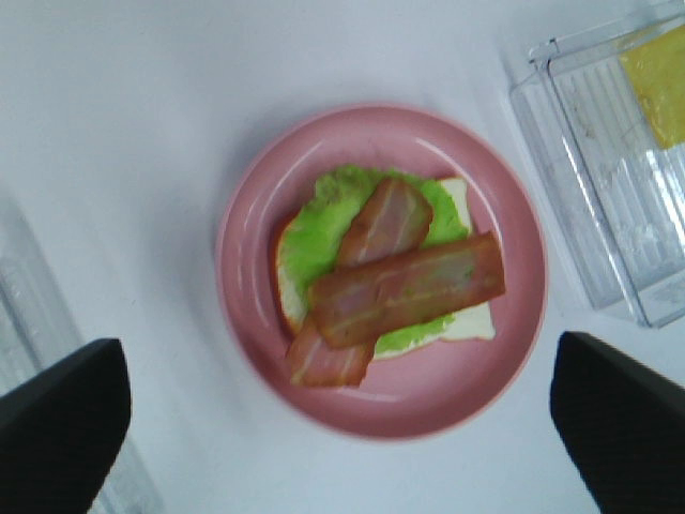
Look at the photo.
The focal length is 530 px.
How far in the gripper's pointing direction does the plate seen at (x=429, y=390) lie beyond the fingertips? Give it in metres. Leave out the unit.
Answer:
0.182
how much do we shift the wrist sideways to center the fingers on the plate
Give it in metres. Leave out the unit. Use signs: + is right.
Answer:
0.061
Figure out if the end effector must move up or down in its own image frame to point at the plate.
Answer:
down
